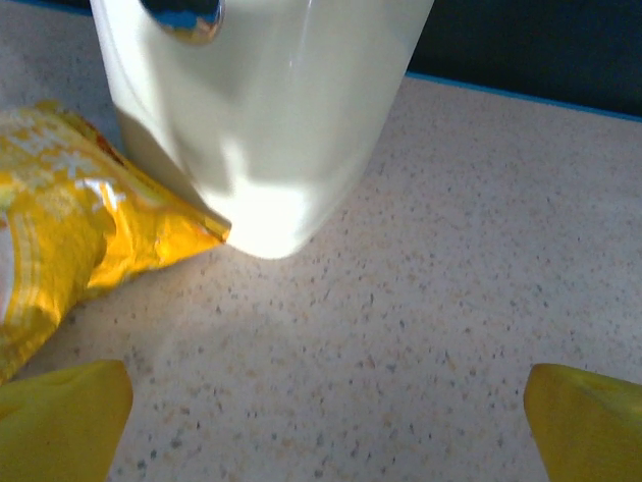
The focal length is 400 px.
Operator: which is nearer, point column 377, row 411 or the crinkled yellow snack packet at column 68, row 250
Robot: crinkled yellow snack packet at column 68, row 250
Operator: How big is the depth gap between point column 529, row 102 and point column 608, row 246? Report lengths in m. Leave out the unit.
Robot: 0.156
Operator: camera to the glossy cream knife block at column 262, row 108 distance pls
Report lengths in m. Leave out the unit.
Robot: 0.152
